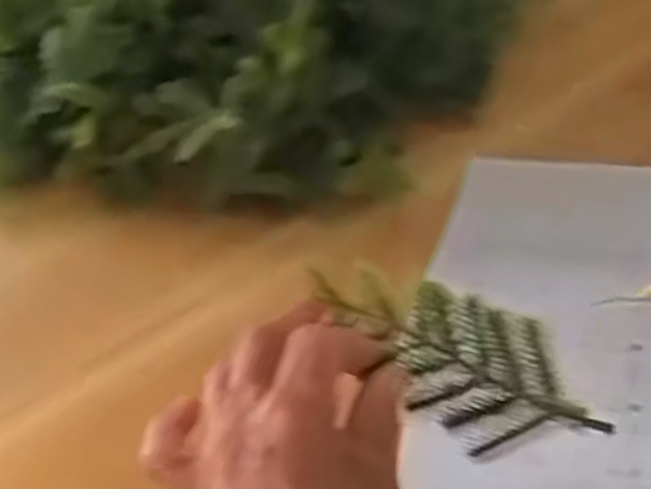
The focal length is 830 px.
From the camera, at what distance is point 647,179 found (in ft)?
1.539

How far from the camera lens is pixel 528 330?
32.1 cm

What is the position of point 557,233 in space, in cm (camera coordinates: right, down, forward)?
(12.7, -0.6, 46.4)

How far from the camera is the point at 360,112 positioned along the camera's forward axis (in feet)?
1.746

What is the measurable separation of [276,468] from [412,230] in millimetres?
248

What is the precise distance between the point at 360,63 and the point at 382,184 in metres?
0.091

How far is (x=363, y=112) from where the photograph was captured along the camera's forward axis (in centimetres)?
53.3

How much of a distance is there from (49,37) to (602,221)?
1.123ft

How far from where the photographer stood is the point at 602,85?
53.5 centimetres

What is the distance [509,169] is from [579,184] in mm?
40

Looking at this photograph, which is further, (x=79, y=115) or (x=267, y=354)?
(x=79, y=115)

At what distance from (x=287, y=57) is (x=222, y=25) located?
69mm

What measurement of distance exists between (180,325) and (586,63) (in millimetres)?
307

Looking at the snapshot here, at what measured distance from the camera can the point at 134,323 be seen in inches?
17.06

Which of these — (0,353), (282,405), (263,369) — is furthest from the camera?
(0,353)

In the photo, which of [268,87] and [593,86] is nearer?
[268,87]

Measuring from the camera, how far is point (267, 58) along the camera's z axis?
18.28 inches

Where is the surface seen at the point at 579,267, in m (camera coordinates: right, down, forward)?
(0.138, 0.013, 0.458)

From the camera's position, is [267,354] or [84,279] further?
[84,279]

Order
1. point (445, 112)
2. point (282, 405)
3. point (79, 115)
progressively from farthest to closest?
point (445, 112), point (79, 115), point (282, 405)

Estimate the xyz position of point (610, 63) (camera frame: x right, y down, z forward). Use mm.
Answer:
(181, -115, 538)

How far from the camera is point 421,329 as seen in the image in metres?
0.317

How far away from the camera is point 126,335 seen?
430 millimetres
